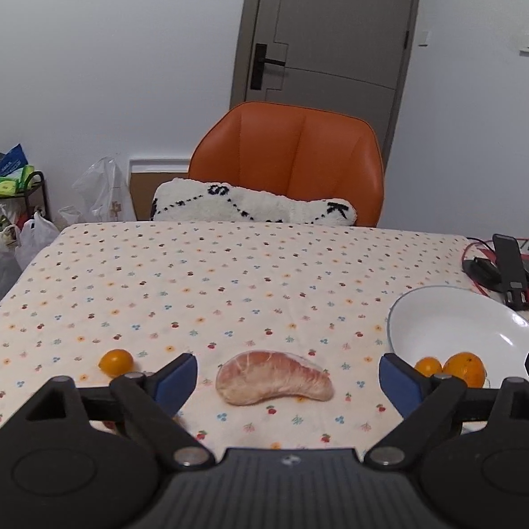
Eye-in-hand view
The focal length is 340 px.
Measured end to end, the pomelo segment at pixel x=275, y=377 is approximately 0.088 metres.
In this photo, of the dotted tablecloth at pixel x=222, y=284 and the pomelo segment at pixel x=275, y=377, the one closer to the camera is the pomelo segment.
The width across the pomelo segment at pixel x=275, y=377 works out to 0.038 metres.
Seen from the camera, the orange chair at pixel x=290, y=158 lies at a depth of 0.797 metres.
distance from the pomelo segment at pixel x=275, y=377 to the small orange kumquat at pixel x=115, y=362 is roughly 0.124 metres
